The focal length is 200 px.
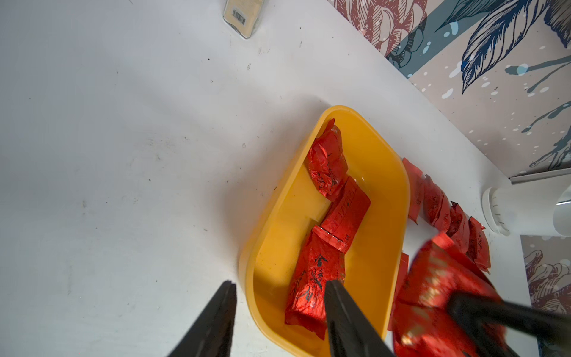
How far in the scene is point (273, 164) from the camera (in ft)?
0.843

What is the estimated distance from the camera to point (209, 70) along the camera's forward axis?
0.246 m

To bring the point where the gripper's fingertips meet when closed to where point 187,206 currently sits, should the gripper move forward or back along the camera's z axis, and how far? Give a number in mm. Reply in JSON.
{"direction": "forward", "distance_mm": 106}

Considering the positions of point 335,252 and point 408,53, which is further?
point 408,53

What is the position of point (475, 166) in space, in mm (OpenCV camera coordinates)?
(533, -22, 552)

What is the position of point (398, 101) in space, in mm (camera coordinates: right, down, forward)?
(256, -152, 440)

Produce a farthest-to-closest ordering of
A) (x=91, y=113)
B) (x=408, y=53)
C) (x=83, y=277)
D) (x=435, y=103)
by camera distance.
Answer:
(x=435, y=103) → (x=408, y=53) → (x=91, y=113) → (x=83, y=277)

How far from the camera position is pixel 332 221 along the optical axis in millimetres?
259

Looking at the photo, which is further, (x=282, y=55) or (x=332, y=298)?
(x=282, y=55)

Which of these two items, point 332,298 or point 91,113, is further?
point 91,113

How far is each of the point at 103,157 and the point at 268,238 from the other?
0.175 metres

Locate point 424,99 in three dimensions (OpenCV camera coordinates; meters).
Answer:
(0.356, -0.178, 0.502)

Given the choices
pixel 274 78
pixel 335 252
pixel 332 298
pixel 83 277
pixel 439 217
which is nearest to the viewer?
pixel 332 298

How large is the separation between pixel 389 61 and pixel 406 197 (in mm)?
390

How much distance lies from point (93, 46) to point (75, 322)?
0.748ft

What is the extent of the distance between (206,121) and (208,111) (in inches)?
0.49

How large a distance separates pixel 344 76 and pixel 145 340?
428mm

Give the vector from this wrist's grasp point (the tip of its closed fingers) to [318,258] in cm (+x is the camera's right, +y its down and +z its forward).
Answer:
(4.1, 3.8, 13.0)

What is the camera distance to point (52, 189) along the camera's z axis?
0.160 meters

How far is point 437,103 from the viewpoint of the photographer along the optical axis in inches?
21.93

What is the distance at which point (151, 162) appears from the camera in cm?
19.6

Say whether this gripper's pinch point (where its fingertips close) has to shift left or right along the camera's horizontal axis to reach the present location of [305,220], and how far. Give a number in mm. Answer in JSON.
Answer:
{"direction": "right", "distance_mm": 30}

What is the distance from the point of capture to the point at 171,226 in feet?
0.628

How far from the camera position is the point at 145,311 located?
169 millimetres

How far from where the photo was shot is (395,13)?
42.6cm

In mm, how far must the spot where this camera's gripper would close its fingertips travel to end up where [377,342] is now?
45

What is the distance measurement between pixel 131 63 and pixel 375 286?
345 mm
